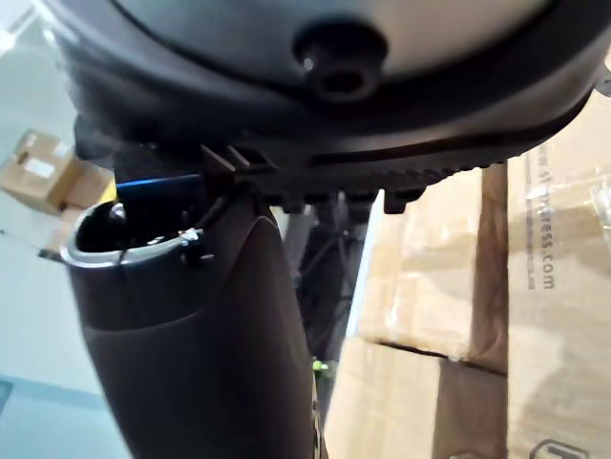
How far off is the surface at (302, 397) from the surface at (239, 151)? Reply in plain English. The segment joining the surface at (239, 151) and the surface at (302, 397) has a length of 6.6 cm.
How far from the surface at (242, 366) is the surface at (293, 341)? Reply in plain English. The real-world distance between the surface at (293, 341) and the surface at (242, 366) is approximately 1.7 cm.
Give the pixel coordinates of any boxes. (449, 269)
